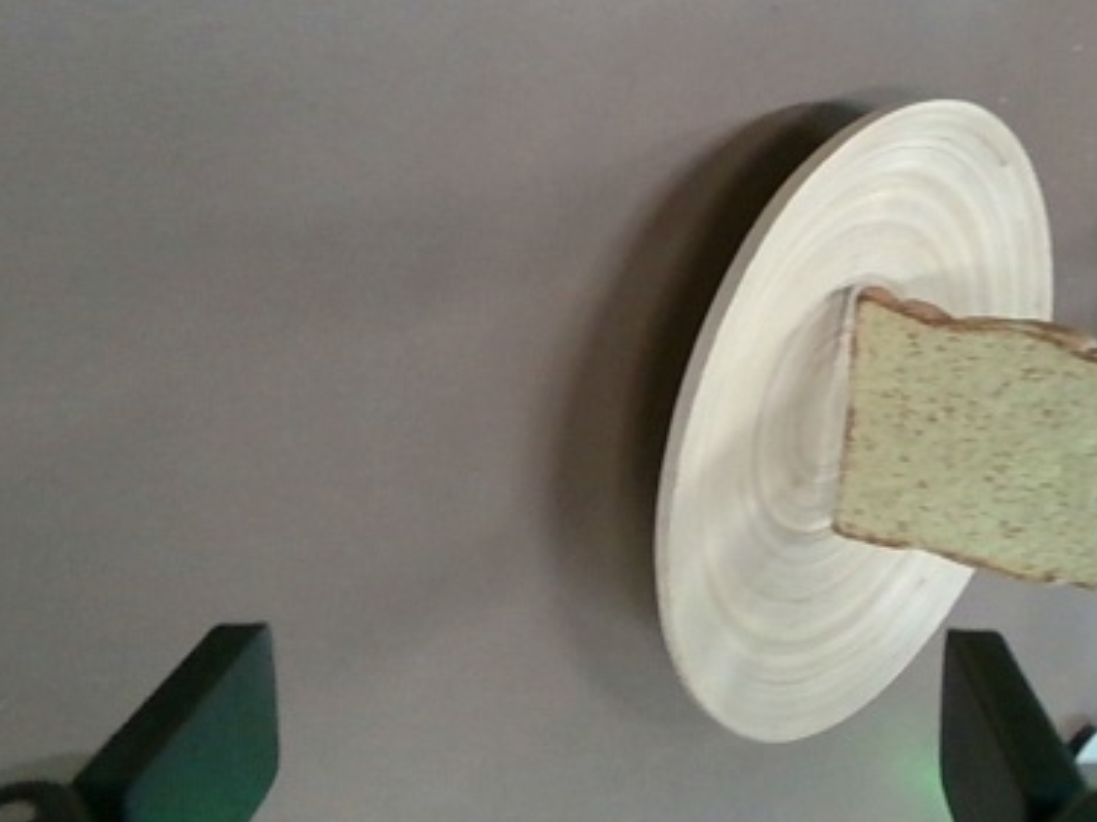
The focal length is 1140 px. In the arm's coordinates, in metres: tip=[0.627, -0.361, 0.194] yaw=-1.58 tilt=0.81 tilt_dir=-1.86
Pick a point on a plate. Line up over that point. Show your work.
Plate: at (791, 621)
Going straight down, the gripper lands at: (105, 365)
Error right in the picture ~ 0.268 m
Error up in the picture ~ -0.202 m
Picture right, in the arm's axes = (cos(yaw), sin(yaw)) = (cos(-1.58), sin(-1.58)) = (-0.009, -1.000)
Picture up, in the arm's axes = (-sin(yaw), cos(yaw)) = (1.000, -0.009)
Move = error right * picture right + error up * picture up = 0.268 * (-0.009, -1.000) + (-0.202) * (1.000, -0.009) = (-0.204, -0.266) m
New position = tip + move = (0.627, -0.361) + (-0.204, -0.266) = (0.423, -0.627) m
Length of the move = sqrt((-0.204)**2 + (-0.266)**2) = 0.335 m
Lined up to begin with (within 0.02 m)? 0.335 >= 0.02, so no
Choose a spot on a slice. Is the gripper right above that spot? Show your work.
Slice: at (999, 431)
Going straight down, the gripper lands at: (105, 365)
Error right in the picture ~ 0.323 m
Error up in the picture ~ -0.103 m
Picture right, in the arm's axes = (cos(yaw), sin(yaw)) = (cos(-1.58), sin(-1.58)) = (-0.009, -1.000)
Picture up, in the arm's axes = (-sin(yaw), cos(yaw)) = (1.000, -0.009)
Move = error right * picture right + error up * picture up = 0.323 * (-0.009, -1.000) + (-0.103) * (1.000, -0.009) = (-0.106, -0.322) m
New position = tip + move = (0.627, -0.361) + (-0.106, -0.322) = (0.521, -0.683) m
Length of the move = sqrt((-0.106)**2 + (-0.322)**2) = 0.339 m
Lined up (within 0.02 m)? 0.339 >= 0.02, so no
